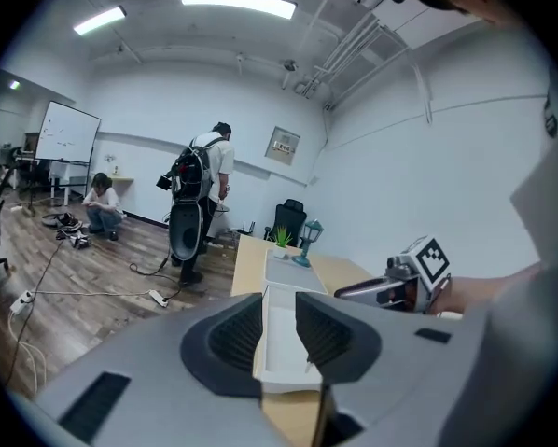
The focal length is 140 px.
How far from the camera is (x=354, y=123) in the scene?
154.7 cm

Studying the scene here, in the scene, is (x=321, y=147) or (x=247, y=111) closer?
(x=247, y=111)

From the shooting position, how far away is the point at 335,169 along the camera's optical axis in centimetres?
179.7

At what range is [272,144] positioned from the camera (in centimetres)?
210.7

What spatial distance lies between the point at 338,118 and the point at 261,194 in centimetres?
185.0

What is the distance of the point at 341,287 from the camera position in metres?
0.622

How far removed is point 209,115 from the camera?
1.804 meters

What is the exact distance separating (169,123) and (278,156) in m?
1.962

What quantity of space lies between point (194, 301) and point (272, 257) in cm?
106.1

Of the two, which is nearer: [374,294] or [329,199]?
[374,294]

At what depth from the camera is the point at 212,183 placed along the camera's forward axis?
1087 millimetres

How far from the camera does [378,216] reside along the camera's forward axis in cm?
106.9

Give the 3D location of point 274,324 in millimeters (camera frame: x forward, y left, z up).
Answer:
(308, 10, -251)

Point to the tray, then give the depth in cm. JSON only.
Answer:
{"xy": [282, 342], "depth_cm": 26.4}

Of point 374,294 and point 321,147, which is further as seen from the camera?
point 321,147

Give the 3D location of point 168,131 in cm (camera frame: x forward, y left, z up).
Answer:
(170.9, 182.6, 152.9)

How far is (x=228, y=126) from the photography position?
1.205 meters

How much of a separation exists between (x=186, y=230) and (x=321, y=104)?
115.55 inches
